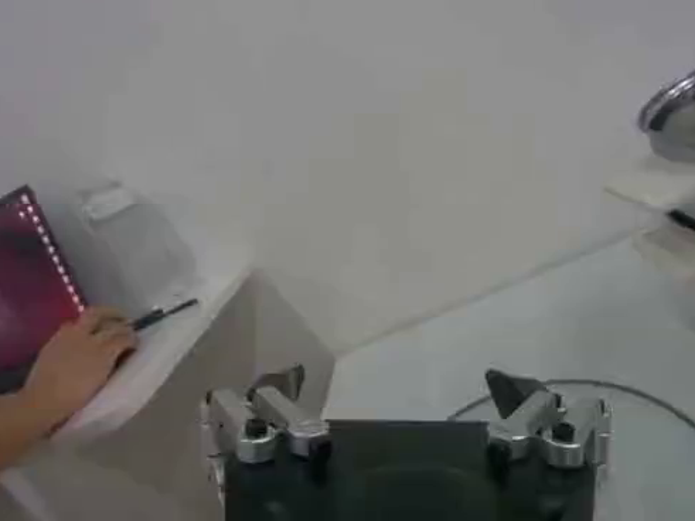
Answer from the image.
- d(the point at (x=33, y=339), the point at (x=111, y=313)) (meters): 0.299
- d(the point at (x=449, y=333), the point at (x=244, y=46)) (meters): 0.485
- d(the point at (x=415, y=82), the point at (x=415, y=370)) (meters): 0.386
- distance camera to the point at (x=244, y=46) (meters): 0.631
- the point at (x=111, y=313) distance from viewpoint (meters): 0.563
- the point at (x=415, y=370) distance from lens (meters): 0.628
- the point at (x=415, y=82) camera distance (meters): 0.618
